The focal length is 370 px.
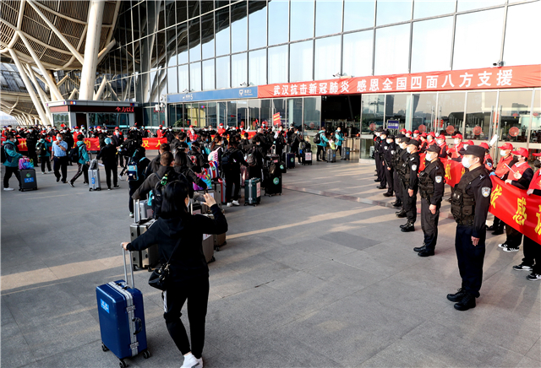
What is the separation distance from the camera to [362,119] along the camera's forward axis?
21.6 metres

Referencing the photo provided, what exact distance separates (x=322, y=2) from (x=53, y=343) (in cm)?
2329

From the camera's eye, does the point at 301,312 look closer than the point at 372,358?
No

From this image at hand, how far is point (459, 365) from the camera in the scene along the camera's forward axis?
12.3ft

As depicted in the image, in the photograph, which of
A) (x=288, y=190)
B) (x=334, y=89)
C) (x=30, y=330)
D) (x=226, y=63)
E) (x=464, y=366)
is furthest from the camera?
(x=226, y=63)

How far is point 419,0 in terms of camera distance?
1855 cm

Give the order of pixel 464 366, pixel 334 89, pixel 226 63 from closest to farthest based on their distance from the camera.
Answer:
pixel 464 366, pixel 334 89, pixel 226 63

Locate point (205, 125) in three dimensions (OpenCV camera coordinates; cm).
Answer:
(-559, -508, 3206)

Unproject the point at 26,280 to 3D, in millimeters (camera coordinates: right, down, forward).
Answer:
(-3850, 1528, 5852)

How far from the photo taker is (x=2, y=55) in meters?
52.6

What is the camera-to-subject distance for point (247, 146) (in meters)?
13.8

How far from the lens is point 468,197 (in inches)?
196

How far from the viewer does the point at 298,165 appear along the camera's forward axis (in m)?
20.6

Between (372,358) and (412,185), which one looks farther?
(412,185)

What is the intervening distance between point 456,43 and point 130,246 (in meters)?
18.3

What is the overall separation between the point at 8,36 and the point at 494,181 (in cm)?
5662

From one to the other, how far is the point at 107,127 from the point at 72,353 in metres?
39.7

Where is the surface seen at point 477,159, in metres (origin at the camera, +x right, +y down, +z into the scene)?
(2.78, -0.32, 4.98)

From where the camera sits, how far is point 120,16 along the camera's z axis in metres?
42.1

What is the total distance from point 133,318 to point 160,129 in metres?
23.9

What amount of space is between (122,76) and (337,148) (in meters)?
31.5

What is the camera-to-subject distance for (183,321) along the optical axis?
471 centimetres

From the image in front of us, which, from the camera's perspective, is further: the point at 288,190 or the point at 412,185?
the point at 288,190
